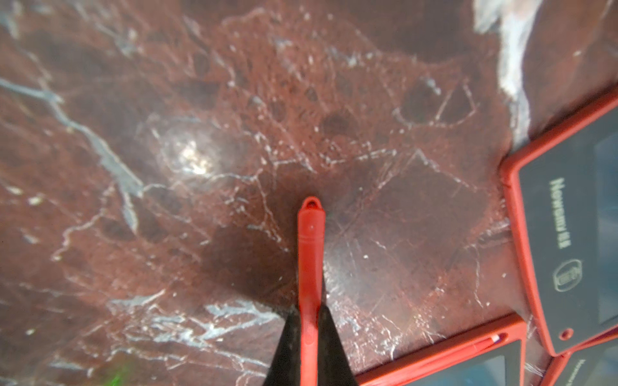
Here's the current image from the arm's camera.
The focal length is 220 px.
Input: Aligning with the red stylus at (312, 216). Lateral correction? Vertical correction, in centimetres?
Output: Jog 0.1 cm right and 4.8 cm up.
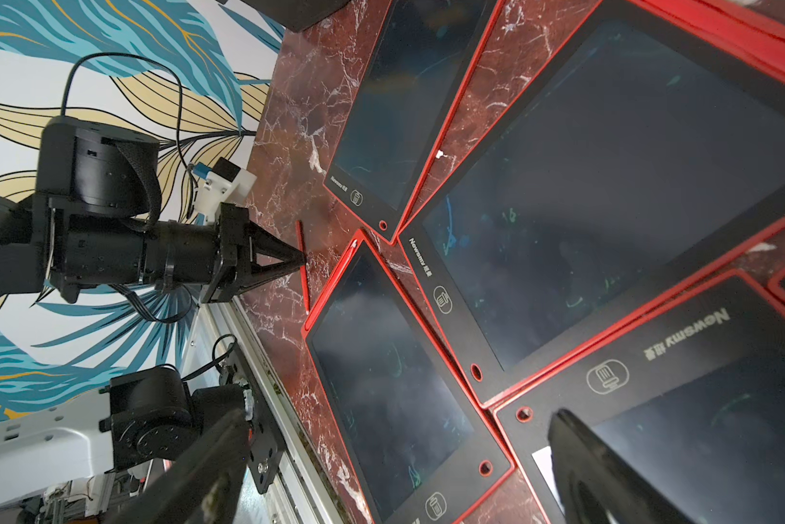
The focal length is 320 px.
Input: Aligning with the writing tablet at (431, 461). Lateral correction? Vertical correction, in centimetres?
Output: Jog 2.4 cm right and 15.1 cm down.
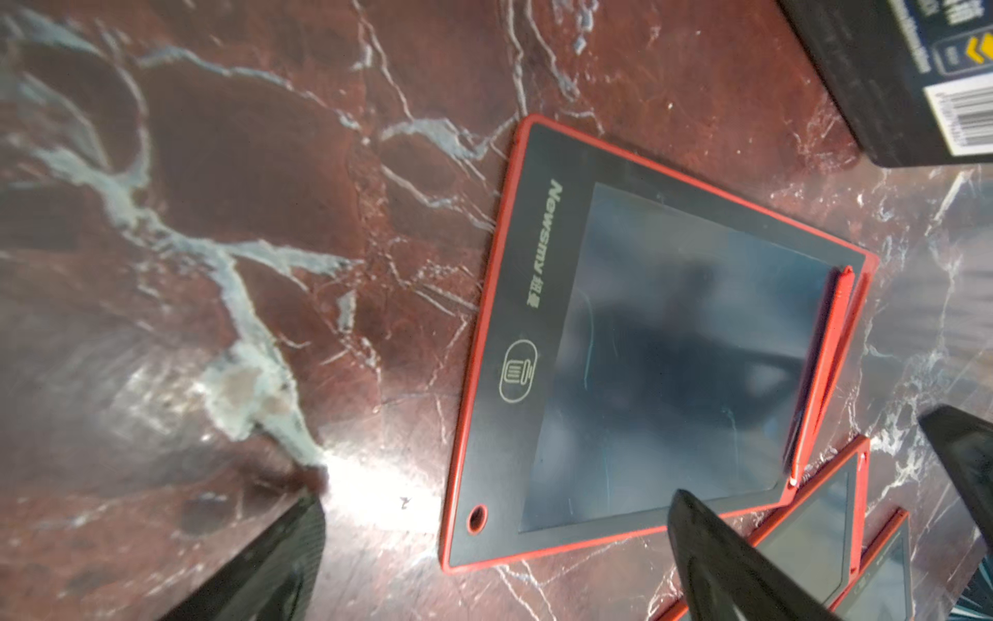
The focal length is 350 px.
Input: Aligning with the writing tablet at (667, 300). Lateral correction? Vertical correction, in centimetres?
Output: Jog 6.7 cm right and 2.9 cm up.
